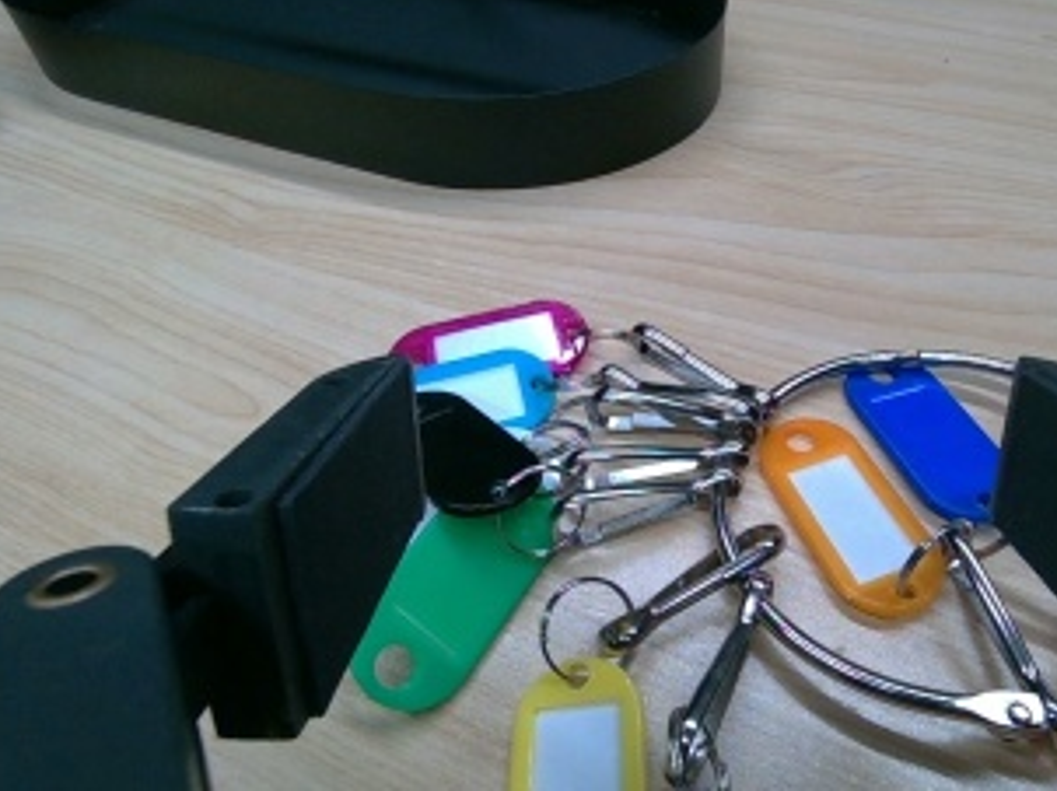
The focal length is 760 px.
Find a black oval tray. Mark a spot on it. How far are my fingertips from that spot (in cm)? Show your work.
Where the fingertips would meet: at (706, 415), depth: about 11.2 cm
Black oval tray: at (460, 68), depth: about 29.4 cm
Ahead = object depth - fingertip depth = 29.4 - 11.2 = 18.2 cm
Right of the fingertips: about -8.1 cm
Down from the fingertips: about -12.4 cm
Total distance = sqrt(ahead^2 + right^2 + down^2) = sqrt(18.2^2 + (-8.1)^2 + (-12.4)^2) = 23.5 cm
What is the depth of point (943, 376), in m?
0.178
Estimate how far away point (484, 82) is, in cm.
28.6
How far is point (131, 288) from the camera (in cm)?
20.3
